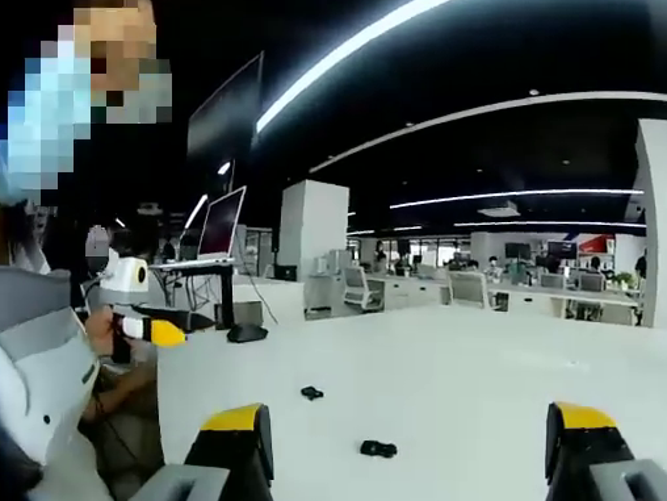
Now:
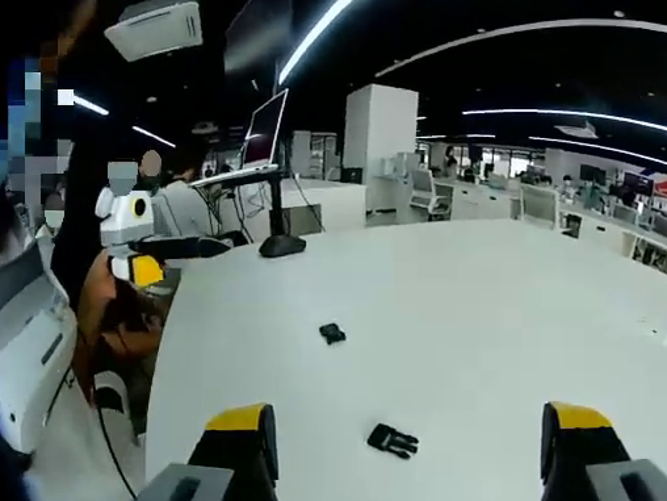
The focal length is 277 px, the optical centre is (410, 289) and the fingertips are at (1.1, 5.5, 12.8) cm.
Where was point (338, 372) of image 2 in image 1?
[325, 415]
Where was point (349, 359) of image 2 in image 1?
[329, 409]
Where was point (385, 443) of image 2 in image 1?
[373, 450]
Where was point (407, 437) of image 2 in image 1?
[389, 446]
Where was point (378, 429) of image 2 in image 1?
[365, 443]
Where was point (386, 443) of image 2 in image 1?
[374, 450]
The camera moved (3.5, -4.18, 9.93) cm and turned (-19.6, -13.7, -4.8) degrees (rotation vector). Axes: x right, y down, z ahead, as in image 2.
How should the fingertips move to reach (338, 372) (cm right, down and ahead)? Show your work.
In image 1: (325, 415)
Lens distortion: too large to triangulate
Depth by eye ≈ 23.9 cm
Right of the camera ≈ -6.6 cm
Down from the camera ≈ 7.6 cm
Offset = (right, down, depth) − fingertips = (-6.6, 7.6, 23.9) − (1.1, 5.5, 12.8) = (-7.7, 2.1, 11.1) cm
Is that point where the fingertips would close? no
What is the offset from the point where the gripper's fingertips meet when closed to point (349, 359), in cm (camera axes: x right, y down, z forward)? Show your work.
In image 1: (329, 409)
Lens distortion: too large to triangulate
Depth by eye ≈ 25.8 cm
Right of the camera ≈ -5.8 cm
Down from the camera ≈ 6.8 cm
Offset = (right, down, depth) − fingertips = (-5.8, 6.8, 25.8) − (1.1, 5.5, 12.8) = (-6.9, 1.3, 13.0) cm
Is that point where the fingertips would close? no
